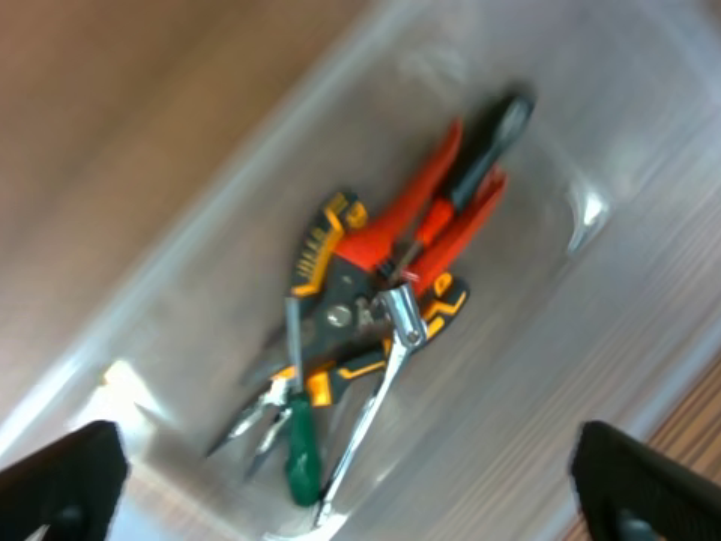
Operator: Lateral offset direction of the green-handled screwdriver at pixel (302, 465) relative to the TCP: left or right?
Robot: left
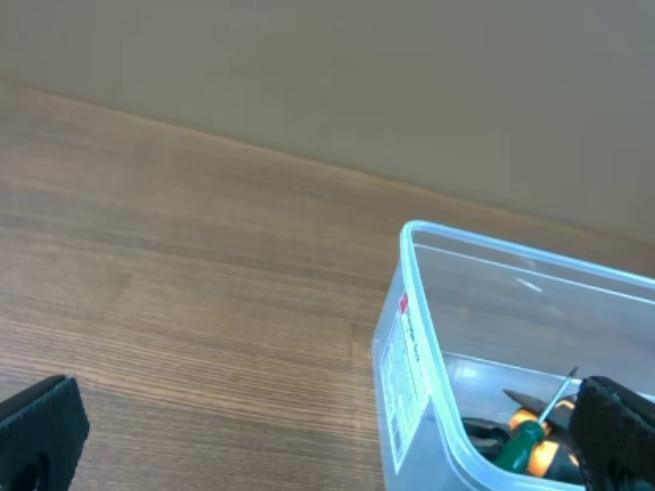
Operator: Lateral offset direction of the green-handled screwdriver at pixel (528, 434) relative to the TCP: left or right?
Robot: right
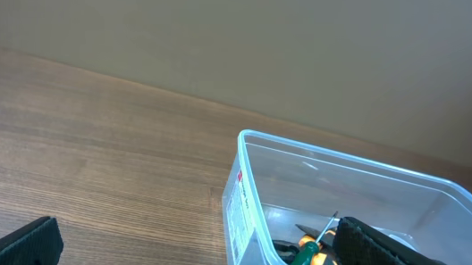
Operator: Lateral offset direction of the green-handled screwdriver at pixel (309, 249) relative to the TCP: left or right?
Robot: right
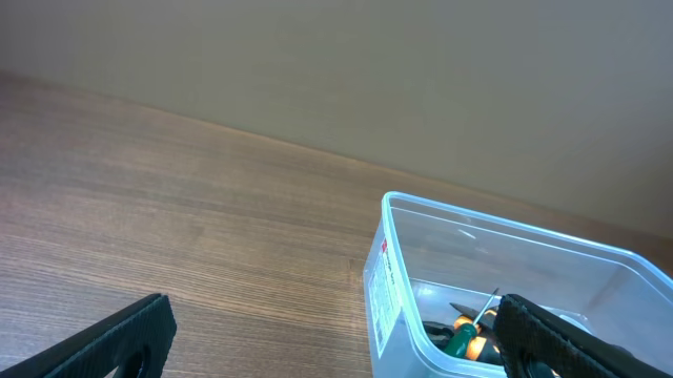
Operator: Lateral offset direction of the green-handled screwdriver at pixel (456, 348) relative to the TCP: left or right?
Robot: right
